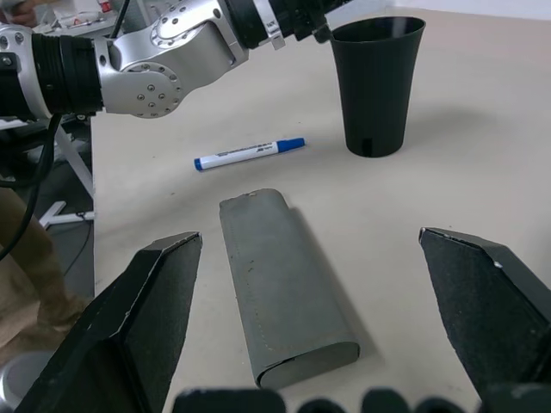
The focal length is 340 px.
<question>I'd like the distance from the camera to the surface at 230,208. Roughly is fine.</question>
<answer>26 centimeters</answer>
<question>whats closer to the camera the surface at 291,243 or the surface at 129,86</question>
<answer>the surface at 291,243</answer>
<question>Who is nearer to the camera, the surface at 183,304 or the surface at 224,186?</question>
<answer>the surface at 183,304</answer>
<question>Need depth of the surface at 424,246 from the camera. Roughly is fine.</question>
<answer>10 centimeters</answer>
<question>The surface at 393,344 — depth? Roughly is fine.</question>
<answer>19 centimeters</answer>
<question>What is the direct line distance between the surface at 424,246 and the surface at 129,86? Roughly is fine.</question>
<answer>25 centimeters</answer>
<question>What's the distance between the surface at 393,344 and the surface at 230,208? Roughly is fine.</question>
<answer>15 centimeters</answer>
